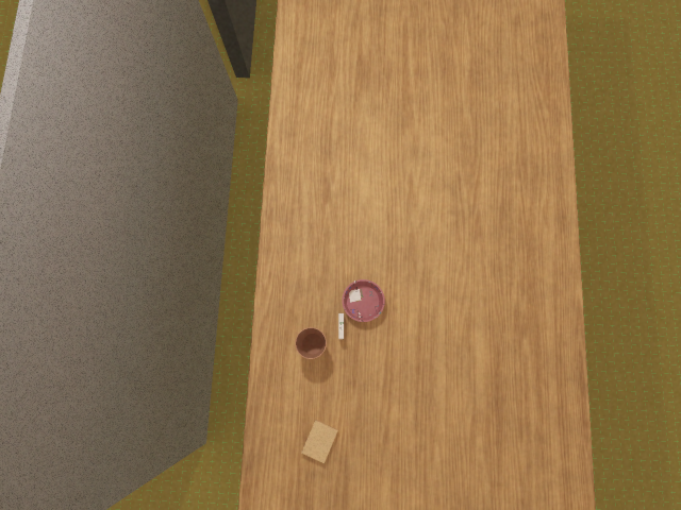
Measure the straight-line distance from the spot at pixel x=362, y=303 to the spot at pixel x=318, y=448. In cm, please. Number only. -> 30.9
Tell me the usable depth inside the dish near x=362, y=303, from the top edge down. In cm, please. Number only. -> 2.4
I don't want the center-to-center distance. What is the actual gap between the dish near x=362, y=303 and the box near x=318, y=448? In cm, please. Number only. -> 21.8
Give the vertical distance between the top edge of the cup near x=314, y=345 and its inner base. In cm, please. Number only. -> 6.7
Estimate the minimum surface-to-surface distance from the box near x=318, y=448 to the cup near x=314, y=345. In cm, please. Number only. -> 12.8
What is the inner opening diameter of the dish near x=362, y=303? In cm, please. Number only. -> 8.4
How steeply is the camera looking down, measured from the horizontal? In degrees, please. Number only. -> 78
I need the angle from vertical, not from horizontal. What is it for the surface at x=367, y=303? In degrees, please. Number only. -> 90
